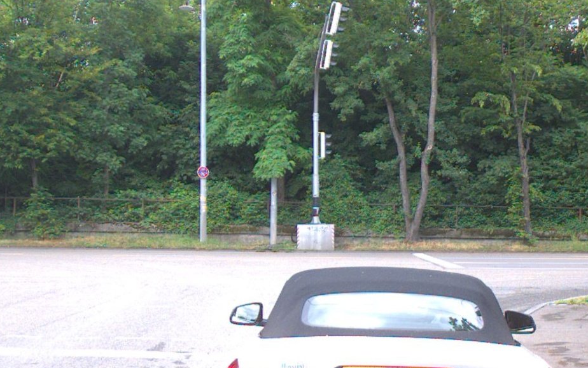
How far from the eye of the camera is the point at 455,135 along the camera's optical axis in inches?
1612

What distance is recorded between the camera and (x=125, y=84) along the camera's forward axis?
46.3 m

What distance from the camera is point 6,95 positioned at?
129 feet

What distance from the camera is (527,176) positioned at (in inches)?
1557

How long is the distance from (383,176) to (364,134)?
11.7 ft

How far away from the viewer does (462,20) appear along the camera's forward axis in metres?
40.6

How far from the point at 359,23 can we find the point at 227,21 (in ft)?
18.2

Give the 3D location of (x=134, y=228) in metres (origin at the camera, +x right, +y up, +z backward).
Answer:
(-6.25, -1.69, -40.98)

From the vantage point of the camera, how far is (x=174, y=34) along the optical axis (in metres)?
43.1

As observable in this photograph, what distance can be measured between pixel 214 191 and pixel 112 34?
25.2 ft

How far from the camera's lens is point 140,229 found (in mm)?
40982

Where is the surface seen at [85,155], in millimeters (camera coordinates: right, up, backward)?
(-8082, 1042, -40779)

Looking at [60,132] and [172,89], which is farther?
[172,89]

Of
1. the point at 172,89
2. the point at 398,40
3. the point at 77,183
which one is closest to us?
the point at 398,40

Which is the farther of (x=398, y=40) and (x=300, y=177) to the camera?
(x=300, y=177)

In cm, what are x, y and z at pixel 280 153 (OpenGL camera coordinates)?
(-48, 113, -3981)

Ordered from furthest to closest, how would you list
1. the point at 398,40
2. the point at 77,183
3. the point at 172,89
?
the point at 172,89 > the point at 77,183 > the point at 398,40

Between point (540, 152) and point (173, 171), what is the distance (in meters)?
15.8

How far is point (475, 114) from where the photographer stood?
40547 millimetres

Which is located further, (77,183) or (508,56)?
(77,183)

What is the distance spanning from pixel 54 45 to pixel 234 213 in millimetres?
9680

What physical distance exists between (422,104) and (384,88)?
70.5 inches

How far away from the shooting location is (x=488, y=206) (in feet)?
134
